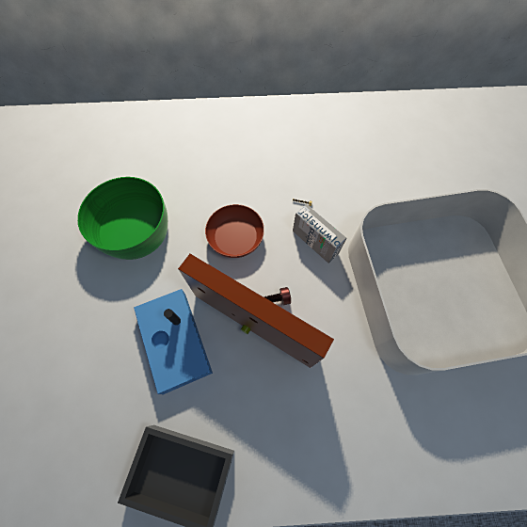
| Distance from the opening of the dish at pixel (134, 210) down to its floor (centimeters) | 4.5 centimeters |
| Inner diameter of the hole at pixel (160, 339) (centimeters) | 2.1 centimeters |
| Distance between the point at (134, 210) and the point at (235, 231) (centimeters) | 15.7 centimeters |
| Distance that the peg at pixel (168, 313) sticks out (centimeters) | 4.0 centimeters |
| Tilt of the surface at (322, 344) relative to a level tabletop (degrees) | 0 degrees |
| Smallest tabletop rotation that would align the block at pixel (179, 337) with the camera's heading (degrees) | 23 degrees |
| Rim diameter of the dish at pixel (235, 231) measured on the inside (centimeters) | 8.0 centimeters |
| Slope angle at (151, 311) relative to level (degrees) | 0 degrees |
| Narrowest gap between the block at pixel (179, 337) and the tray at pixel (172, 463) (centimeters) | 3.4 centimeters |
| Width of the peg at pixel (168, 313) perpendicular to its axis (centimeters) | 1.0 centimeters |
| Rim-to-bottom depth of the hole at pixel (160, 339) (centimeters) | 1.2 centimeters |
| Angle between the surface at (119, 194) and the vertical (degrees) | 11 degrees |
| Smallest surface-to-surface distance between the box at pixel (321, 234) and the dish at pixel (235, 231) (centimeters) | 4.2 centimeters |
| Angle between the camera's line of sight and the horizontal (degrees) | 67 degrees |
